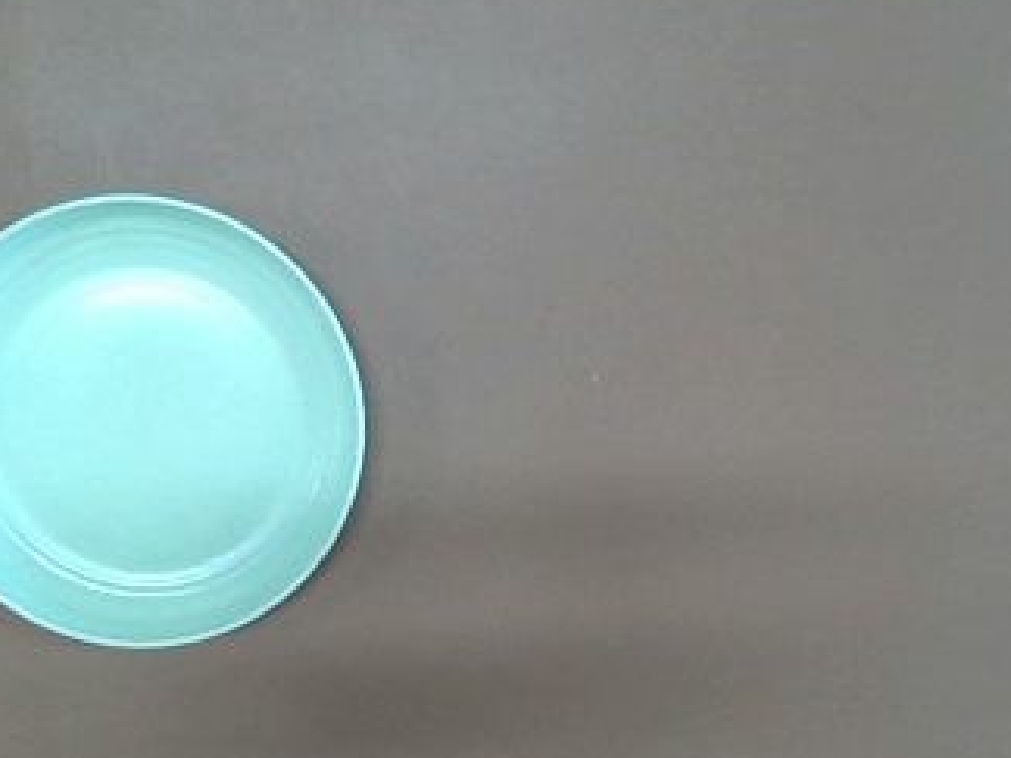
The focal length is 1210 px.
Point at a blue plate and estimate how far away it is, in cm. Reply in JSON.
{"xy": [132, 379], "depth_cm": 54.0}
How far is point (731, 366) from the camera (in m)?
0.55
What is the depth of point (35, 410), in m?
0.54
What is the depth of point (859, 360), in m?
0.55
